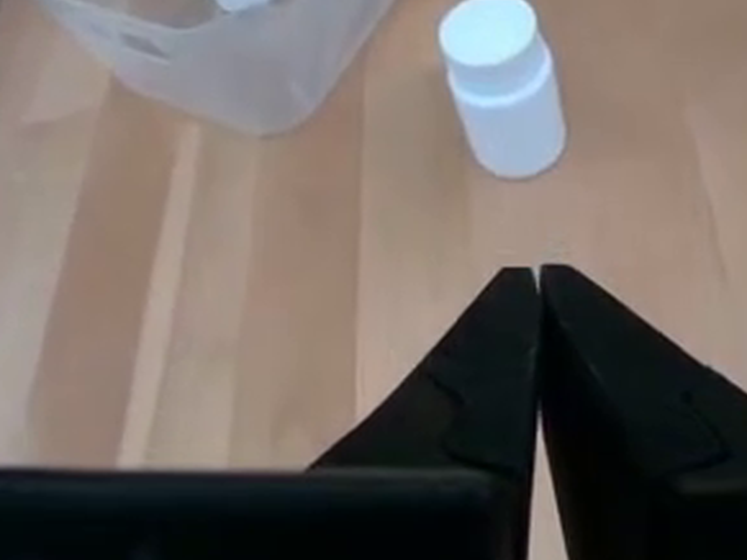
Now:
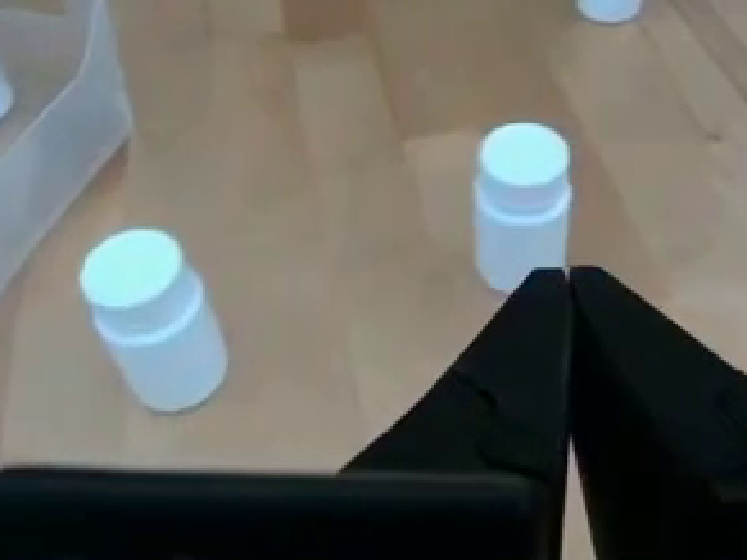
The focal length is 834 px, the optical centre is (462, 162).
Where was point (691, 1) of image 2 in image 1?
out of view
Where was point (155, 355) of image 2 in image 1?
[503, 120]
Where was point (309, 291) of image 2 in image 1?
[642, 71]
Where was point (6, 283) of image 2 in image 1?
[352, 58]
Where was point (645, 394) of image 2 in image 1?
on the gripper
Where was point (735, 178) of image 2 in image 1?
out of view
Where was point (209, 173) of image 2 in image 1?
out of view
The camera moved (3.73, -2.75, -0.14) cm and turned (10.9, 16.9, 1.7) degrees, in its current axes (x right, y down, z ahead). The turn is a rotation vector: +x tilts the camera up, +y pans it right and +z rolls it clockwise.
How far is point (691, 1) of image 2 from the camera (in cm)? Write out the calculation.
Same point in image 1: out of view, so can't triangulate
Depth by eye ≈ 52.4 cm
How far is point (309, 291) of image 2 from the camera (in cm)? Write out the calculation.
Same point in image 1: (642, 71)
Lens distortion: small
Without the rotation = (642, 71) rotated by (-10.9, -16.9, -1.7) degrees = (392, 230)
Parallax in x = 392 − 309 = 83 px
Pixels from centre = 392 − 462 = -70 px
Depth = (focal length × move right − pixels from centre × move ahead) / parallax = (834 × 3.73 − (-70) × (-0.14)) / 83 = (3110.82 − 9.8) / 83 = 3101.02 / 83 = 37.4 cm
